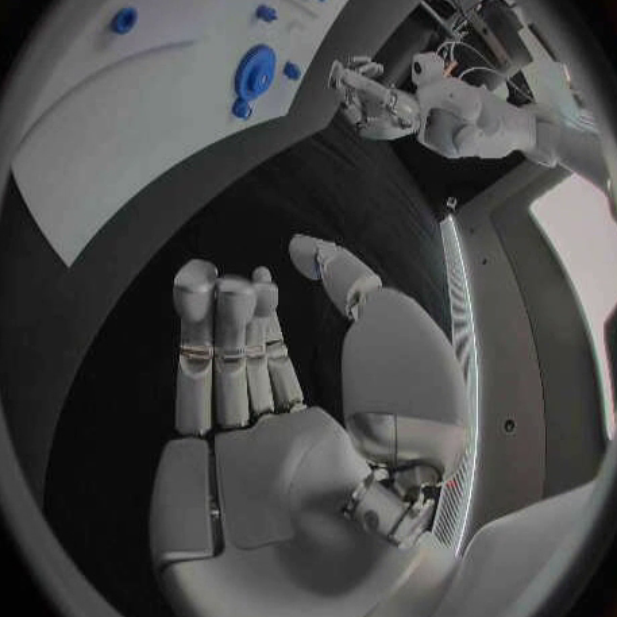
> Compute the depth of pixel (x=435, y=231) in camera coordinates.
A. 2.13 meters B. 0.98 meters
A. 2.13 meters
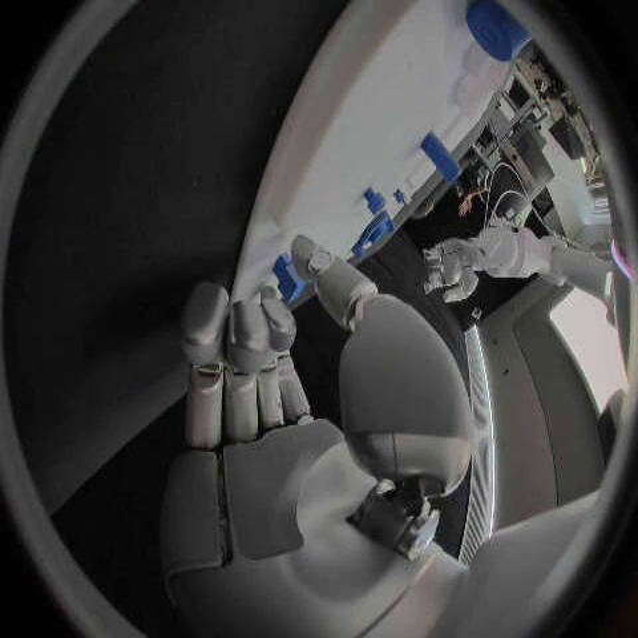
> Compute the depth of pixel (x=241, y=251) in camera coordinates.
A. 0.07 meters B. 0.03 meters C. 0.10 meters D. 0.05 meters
C. 0.10 meters
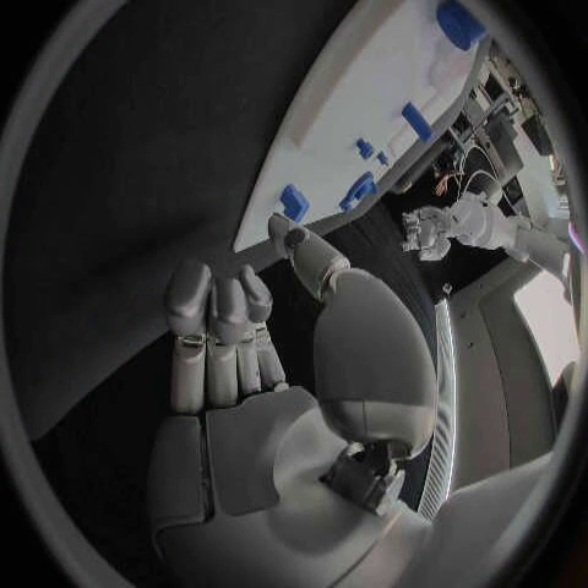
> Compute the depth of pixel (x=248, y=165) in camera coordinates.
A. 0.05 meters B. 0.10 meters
B. 0.10 meters
